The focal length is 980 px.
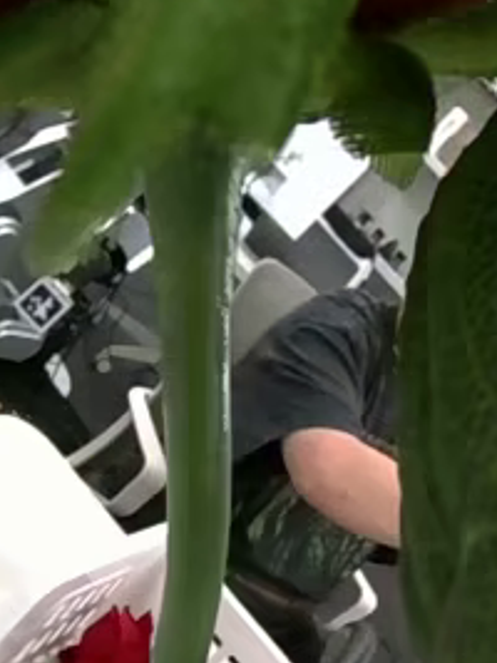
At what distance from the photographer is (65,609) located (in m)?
0.71

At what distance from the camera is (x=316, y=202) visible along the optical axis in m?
3.02

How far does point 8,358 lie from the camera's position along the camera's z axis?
239.1 centimetres

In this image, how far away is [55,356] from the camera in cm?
270.3

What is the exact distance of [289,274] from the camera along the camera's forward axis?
5.316 feet

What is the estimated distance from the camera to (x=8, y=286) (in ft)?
7.53

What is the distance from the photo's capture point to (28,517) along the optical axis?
2.981ft

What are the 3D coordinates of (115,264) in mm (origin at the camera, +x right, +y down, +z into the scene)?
(-268, -129, 2021)

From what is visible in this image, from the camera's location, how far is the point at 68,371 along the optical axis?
3085mm

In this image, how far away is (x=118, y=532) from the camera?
3.357 ft

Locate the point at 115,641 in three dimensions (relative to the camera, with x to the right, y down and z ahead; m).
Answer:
(-0.101, 0.234, 0.710)
